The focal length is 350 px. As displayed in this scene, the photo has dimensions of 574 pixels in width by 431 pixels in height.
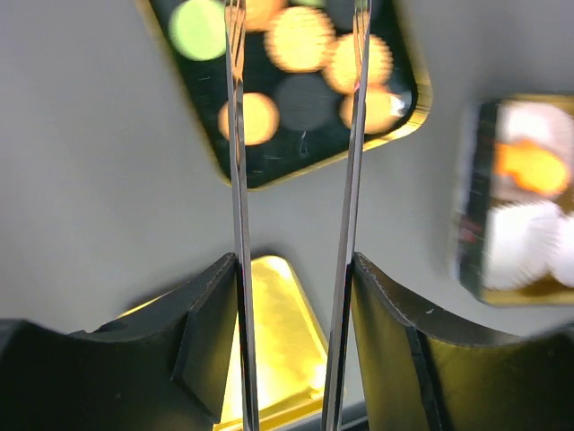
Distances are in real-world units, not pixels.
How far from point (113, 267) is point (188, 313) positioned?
28.0 centimetres

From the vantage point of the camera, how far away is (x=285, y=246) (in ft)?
1.070

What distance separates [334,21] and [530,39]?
169mm

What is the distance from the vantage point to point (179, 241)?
0.321 meters

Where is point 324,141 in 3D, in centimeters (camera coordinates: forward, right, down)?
(30.2, 2.8, -6.4)

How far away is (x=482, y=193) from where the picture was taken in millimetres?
280

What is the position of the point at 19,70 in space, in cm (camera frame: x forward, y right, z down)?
(28.4, -22.3, -11.9)

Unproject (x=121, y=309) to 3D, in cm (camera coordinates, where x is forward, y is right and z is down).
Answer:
(33.4, -16.3, 8.9)

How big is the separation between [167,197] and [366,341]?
0.248 meters

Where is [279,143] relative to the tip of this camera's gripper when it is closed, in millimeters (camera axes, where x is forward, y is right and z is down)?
(151, -11, -81)

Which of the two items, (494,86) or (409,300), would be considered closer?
(409,300)

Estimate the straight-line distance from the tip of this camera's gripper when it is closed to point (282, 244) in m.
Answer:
0.177

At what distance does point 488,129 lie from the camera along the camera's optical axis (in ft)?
0.894

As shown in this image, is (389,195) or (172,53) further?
(389,195)

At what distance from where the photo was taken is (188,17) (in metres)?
0.267

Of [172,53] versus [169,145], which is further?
[169,145]

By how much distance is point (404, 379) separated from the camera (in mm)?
73

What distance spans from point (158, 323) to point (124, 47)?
282mm

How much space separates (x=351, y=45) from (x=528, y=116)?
16.1 centimetres

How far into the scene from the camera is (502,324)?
356mm

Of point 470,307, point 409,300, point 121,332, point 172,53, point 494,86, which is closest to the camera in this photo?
point 121,332

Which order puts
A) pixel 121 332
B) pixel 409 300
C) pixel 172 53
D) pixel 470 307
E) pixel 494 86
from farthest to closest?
pixel 470 307
pixel 494 86
pixel 172 53
pixel 409 300
pixel 121 332

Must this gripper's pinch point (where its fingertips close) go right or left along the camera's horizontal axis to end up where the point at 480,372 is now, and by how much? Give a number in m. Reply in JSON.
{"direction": "right", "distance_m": 0.025}

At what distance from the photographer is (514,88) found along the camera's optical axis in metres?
0.300

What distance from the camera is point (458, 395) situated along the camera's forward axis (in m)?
0.054

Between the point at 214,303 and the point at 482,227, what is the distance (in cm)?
25.1

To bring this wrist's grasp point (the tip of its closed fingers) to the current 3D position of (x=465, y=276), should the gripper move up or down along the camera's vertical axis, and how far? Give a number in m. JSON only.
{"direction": "down", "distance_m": 0.034}
